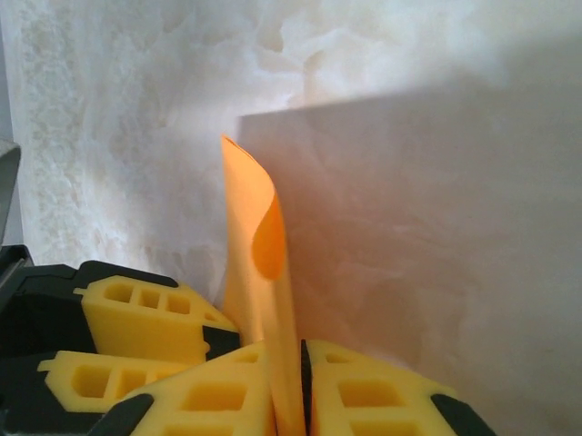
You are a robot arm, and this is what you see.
[request] Between the point at (232,336) and the point at (402,93), which is at greater depth?
A) the point at (402,93) B) the point at (232,336)
[reply] B)
[request] Measure how far the point at (232,336) and the point at (125,66) are from each other.
A) 12 in B) 4 in C) 7 in
[reply] C)
[request] Any idea how far the point at (402,93) is from the point at (186,399)?
A) 3 in B) 6 in
[reply] A)
[request] How far is it from the point at (221,32) over to the point at (527,306)?
A) 5 in B) 4 in
[reply] A)
